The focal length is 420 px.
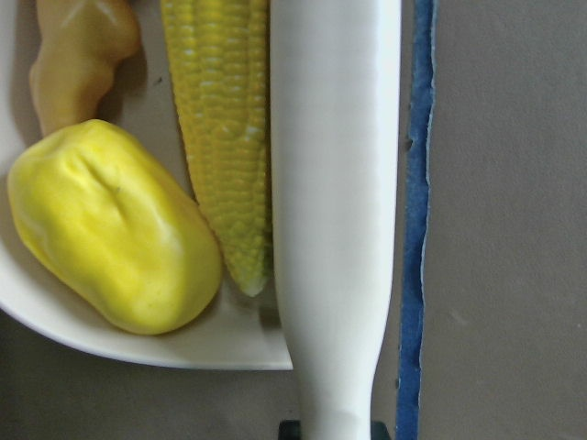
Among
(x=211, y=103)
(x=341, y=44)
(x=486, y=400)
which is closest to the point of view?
(x=341, y=44)

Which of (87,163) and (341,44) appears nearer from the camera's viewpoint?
(341,44)

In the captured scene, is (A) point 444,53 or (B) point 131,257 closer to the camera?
(B) point 131,257

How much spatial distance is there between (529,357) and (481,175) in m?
0.082

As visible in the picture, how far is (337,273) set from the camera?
108mm

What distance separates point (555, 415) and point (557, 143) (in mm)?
118

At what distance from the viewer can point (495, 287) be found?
7.26 inches

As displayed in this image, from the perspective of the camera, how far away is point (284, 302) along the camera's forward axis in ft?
0.381

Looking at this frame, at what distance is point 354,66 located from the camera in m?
0.105

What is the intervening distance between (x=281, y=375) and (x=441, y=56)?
0.536 feet

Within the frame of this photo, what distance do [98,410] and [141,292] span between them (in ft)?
0.402

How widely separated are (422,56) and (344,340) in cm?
12.9

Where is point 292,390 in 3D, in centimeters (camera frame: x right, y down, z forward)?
(-0.1, 8.4, 20.8)

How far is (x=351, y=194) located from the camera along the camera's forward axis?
10.8 centimetres

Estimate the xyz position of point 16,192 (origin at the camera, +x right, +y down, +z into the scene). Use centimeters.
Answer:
(-9.9, -0.9, 15.0)

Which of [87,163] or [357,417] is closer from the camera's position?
[357,417]

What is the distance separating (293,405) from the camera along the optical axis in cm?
20.9

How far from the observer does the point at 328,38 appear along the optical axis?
0.345 ft

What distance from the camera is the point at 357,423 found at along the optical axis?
4.34 inches

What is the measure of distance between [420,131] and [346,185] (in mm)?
91

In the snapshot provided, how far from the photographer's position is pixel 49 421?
240 millimetres

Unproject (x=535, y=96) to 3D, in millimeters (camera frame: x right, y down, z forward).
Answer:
(98, -50, 172)

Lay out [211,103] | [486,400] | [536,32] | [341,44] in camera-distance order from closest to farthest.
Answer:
[341,44] → [211,103] → [536,32] → [486,400]
